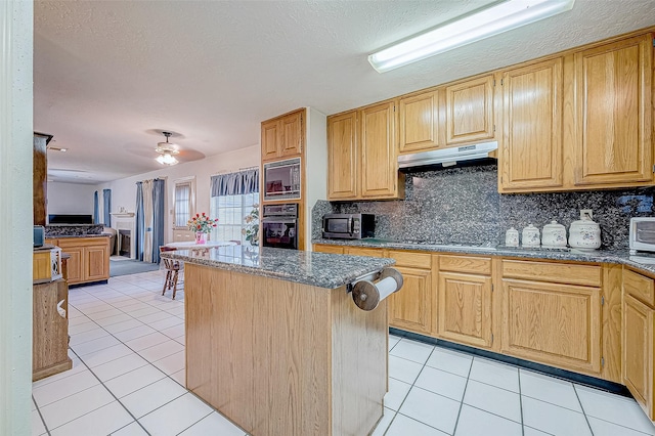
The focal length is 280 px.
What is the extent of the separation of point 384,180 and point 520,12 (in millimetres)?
1670

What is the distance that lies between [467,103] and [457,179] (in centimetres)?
72

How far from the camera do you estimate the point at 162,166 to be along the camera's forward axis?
695cm

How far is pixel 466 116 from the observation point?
254 centimetres

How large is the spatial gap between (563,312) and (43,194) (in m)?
4.69

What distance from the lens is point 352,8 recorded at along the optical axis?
5.65 ft

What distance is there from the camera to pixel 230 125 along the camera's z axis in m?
3.84

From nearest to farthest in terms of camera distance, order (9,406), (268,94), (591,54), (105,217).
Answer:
1. (9,406)
2. (591,54)
3. (268,94)
4. (105,217)

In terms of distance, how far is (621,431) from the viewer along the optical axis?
152cm

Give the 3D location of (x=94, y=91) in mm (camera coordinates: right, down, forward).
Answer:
(-2306, -1252, 2791)

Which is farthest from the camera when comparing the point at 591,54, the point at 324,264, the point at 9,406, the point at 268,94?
the point at 268,94

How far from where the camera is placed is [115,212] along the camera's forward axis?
9242 mm

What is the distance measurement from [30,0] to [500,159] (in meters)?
2.78

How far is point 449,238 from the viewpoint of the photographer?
2891 millimetres

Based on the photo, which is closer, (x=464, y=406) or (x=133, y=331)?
(x=464, y=406)

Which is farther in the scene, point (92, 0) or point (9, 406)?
point (92, 0)

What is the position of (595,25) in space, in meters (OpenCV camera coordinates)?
(1.78, -1.28, 1.87)

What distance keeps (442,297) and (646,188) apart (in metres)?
1.68

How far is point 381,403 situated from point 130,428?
1.39 m

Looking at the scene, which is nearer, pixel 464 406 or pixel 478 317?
pixel 464 406

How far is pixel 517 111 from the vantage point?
2.34 meters

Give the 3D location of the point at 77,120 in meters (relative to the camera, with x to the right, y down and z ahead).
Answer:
(-3.19, -1.25, 3.59)

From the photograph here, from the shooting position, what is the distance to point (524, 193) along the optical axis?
253 cm
